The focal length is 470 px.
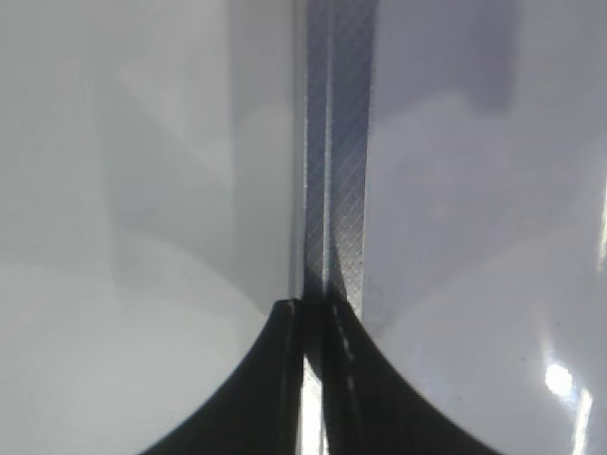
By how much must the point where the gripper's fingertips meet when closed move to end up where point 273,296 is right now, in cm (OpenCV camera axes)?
(-1.0, -1.0, 0.2)

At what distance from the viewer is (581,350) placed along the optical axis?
0.433 ft

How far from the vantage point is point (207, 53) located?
0.341ft

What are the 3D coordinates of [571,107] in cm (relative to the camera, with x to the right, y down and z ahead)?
(6.7, -2.6, 11.7)

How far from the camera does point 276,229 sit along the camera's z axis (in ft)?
0.376

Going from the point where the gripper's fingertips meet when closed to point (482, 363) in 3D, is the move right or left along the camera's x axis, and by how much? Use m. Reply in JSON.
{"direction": "right", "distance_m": 0.046}

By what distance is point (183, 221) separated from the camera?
0.371 feet

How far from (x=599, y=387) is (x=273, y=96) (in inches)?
4.96

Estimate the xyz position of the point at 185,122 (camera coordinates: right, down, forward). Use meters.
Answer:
(-0.027, -0.020, 0.107)

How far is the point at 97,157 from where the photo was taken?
0.106 meters

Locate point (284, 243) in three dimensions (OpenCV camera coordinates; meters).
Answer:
(-0.005, 0.008, 0.115)

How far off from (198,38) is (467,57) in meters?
0.061

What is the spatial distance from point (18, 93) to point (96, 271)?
43mm

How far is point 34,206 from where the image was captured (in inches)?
4.20

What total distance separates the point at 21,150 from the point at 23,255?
0.025m

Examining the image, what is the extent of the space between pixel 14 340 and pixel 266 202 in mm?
70

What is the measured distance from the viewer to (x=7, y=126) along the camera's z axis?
101mm

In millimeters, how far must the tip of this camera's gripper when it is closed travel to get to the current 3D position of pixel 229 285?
25

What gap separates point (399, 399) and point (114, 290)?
0.244 feet

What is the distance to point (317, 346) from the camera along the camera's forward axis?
120mm

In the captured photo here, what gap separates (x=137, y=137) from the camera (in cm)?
10.6

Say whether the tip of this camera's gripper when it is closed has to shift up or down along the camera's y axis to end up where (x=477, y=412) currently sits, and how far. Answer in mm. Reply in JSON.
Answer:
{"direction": "down", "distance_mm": 25}
